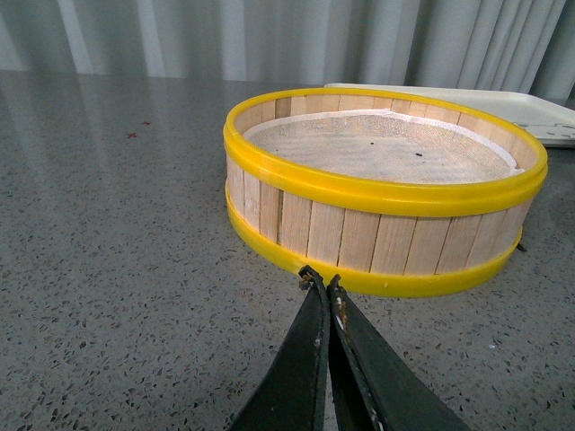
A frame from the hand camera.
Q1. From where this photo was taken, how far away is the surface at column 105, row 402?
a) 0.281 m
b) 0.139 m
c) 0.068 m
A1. b

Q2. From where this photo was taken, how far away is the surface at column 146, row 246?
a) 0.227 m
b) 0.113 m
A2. a

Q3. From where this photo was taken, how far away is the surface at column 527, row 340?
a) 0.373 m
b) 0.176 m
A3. b

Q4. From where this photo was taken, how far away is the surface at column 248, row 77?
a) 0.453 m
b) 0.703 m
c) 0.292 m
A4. b

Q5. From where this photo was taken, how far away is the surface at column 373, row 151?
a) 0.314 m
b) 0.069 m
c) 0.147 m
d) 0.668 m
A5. a

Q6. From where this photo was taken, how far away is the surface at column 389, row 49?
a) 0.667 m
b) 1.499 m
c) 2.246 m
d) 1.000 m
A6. a

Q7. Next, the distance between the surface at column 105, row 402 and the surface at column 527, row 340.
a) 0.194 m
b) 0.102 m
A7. a

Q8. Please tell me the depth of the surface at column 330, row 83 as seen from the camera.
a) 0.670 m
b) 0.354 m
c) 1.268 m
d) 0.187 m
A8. a

